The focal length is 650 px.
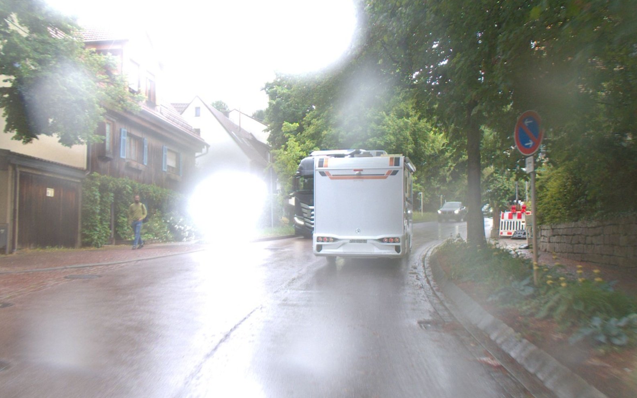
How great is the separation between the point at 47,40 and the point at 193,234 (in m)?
14.4

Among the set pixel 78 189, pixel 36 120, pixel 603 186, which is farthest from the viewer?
pixel 78 189

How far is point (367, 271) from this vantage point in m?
15.3

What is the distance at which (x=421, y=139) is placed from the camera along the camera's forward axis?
49.0 meters

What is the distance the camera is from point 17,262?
16.9 metres

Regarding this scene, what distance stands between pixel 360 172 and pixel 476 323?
730 cm

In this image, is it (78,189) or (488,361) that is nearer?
(488,361)

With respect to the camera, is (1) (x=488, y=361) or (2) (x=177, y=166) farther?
(2) (x=177, y=166)

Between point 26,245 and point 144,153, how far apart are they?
31.0 feet

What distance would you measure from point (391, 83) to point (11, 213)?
38.3 ft

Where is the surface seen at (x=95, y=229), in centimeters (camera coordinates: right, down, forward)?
(-805, 103, 2339)

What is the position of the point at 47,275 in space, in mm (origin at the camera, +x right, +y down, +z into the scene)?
(-5867, 1577, 13966)

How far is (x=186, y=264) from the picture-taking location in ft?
54.4

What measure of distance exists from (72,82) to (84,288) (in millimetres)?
6620

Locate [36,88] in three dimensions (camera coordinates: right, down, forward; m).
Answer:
(-6.98, -2.61, 15.98)

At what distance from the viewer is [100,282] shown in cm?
1263

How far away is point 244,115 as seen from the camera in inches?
2570

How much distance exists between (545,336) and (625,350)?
1004mm

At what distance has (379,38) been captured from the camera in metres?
10.2

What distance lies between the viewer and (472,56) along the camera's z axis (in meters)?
9.00

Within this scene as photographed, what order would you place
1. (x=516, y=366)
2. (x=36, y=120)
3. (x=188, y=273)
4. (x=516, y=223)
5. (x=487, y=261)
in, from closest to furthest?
(x=516, y=366)
(x=487, y=261)
(x=188, y=273)
(x=36, y=120)
(x=516, y=223)

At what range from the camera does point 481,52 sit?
8925mm

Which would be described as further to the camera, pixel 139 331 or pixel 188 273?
pixel 188 273
